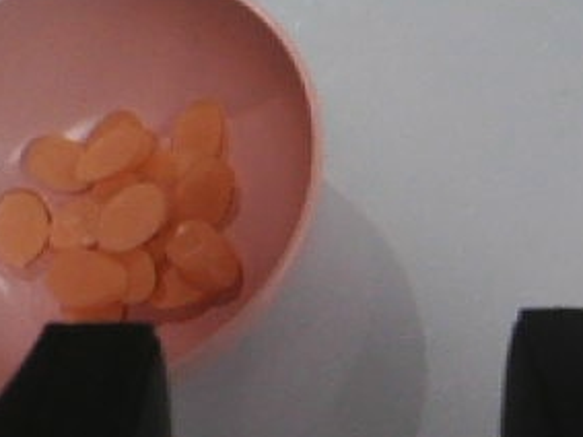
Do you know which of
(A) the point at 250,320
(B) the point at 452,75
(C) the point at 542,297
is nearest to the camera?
(A) the point at 250,320

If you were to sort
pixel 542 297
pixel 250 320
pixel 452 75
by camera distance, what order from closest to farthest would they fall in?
pixel 250 320 < pixel 542 297 < pixel 452 75

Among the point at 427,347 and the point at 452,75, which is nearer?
the point at 427,347

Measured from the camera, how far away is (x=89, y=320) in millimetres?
305

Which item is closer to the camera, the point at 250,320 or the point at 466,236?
the point at 250,320

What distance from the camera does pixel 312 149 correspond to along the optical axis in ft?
0.885

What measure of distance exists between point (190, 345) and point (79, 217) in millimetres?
60

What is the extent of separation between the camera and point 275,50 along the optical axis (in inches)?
11.54

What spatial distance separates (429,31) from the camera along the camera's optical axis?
1.125ft

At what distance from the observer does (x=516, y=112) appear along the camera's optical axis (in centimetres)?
32.6

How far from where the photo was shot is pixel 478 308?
11.97 inches

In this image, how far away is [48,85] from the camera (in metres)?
0.336

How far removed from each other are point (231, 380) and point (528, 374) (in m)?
0.212

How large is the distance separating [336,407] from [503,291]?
6.0cm

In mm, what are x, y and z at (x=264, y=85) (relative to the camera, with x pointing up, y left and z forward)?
(41, 8, 314)

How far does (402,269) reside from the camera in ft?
1.026

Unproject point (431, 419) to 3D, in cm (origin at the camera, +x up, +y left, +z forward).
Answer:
(-5.6, -4.0, 29.5)

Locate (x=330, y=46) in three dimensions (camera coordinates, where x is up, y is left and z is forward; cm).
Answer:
(6.0, -1.4, 34.7)

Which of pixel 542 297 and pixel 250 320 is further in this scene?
pixel 542 297

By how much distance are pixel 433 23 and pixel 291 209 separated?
0.096 meters

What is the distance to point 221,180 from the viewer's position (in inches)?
12.59

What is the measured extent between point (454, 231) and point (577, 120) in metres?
0.054

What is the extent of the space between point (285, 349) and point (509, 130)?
0.326 ft
